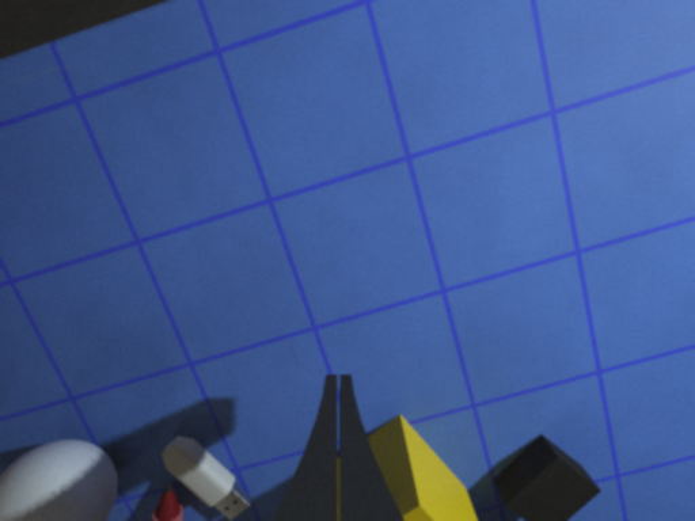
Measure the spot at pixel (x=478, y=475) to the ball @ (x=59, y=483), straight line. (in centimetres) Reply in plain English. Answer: The distance from the spot at pixel (x=478, y=475) to the ball @ (x=59, y=483) is 16.9 centimetres.
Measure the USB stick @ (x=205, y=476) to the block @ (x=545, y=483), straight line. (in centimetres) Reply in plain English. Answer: The distance from the USB stick @ (x=205, y=476) to the block @ (x=545, y=483) is 14.2 centimetres.
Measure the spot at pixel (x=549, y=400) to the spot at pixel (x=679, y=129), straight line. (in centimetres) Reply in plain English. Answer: The distance from the spot at pixel (x=549, y=400) to the spot at pixel (x=679, y=129) is 11.7 centimetres.
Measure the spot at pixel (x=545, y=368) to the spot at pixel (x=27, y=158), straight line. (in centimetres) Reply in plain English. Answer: The distance from the spot at pixel (x=545, y=368) to the spot at pixel (x=27, y=158) is 22.0 centimetres.
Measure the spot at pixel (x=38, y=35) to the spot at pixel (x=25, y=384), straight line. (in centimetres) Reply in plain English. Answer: The distance from the spot at pixel (x=38, y=35) to the spot at pixel (x=25, y=384) is 78.3 centimetres.
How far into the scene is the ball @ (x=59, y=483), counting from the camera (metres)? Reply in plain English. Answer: Relative to the camera, the ball @ (x=59, y=483) sits at a depth of 0.151 metres.
